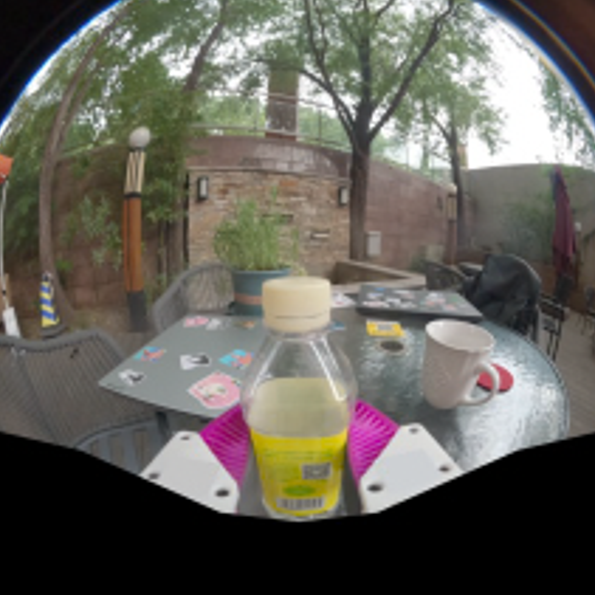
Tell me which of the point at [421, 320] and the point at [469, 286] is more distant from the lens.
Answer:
The point at [469, 286]
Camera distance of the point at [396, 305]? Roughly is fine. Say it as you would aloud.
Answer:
Five hundred ninety-eight millimetres
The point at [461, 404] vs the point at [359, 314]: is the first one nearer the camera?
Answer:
Yes
